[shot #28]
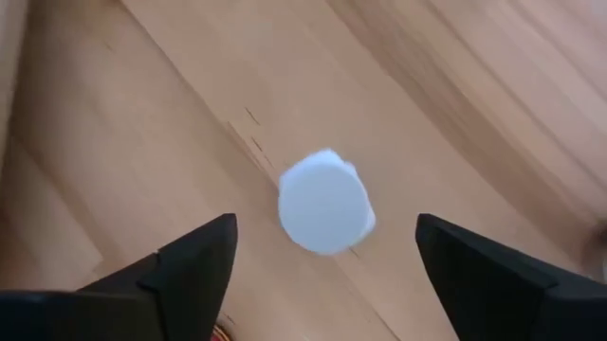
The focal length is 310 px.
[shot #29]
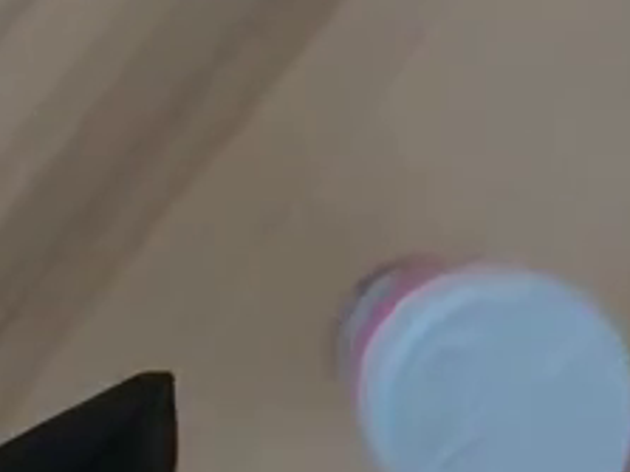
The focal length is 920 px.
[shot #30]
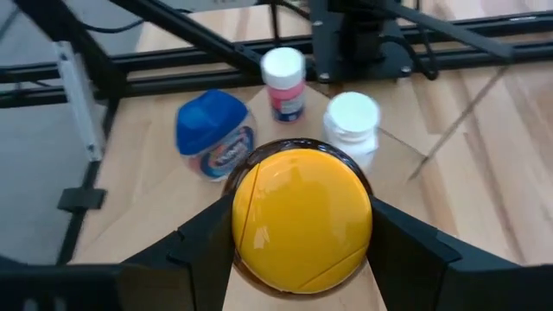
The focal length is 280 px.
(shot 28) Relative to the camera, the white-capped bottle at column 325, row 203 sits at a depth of 13.8 centimetres.
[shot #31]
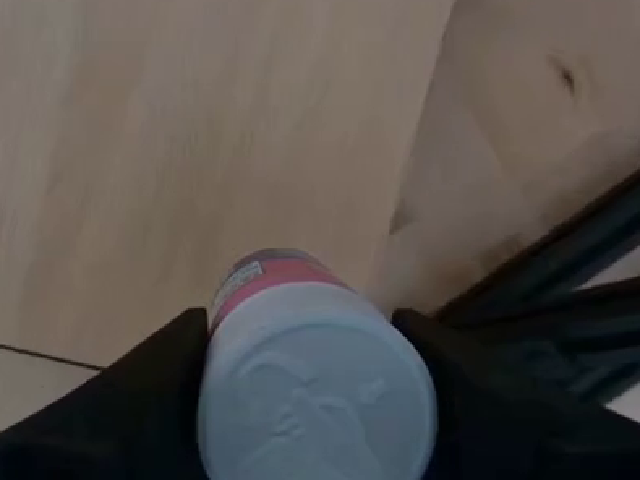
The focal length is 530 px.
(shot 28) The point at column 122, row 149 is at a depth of 23.6 centimetres.
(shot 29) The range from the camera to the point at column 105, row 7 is 19.4 centimetres.
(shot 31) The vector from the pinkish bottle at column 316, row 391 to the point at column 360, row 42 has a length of 14.0 centimetres.
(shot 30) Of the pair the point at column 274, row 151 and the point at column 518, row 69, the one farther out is the point at column 518, row 69.
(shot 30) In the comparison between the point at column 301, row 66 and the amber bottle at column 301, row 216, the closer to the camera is the amber bottle at column 301, row 216.
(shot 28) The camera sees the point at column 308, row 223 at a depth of 13.9 centimetres.
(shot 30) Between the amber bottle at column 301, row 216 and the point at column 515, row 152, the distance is 35.9 centimetres.
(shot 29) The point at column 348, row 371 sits 18.5 centimetres from the camera.
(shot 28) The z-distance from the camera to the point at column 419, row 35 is 20.9 centimetres.
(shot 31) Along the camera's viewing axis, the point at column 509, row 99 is 24.4 centimetres out.
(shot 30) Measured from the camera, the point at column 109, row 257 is 27.2 centimetres away.
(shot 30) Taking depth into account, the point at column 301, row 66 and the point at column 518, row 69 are 32.4 centimetres apart.
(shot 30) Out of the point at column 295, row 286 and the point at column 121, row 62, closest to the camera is the point at column 295, row 286.
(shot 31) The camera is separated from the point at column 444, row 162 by 24.3 centimetres.
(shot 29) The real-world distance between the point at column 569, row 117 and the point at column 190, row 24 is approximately 8.4 centimetres.
